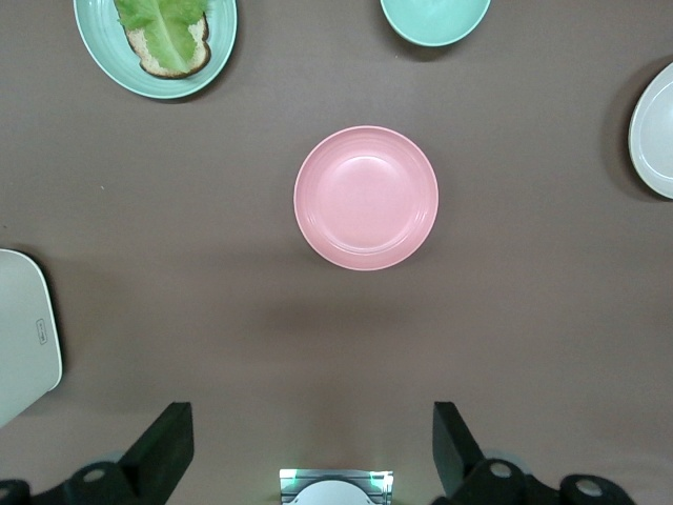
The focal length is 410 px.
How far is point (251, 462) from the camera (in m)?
0.688
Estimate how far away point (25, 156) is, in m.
0.564
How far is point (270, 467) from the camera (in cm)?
69.0
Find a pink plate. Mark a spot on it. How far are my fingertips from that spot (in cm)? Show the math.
Where the fingertips would meet: at (314, 411), depth ~ 16.4 cm
Pink plate: at (366, 198), depth ~ 57.9 cm
Forward = object depth - fingertip depth = 57.9 - 16.4 = 41.5 cm
Right of the fingertips ~ 4.8 cm
Down from the fingertips ~ -14.5 cm
Distance = sqrt(forward**2 + right**2 + down**2) = sqrt(41.5**2 + 4.8**2 + (-14.5)**2) = 44.2 cm
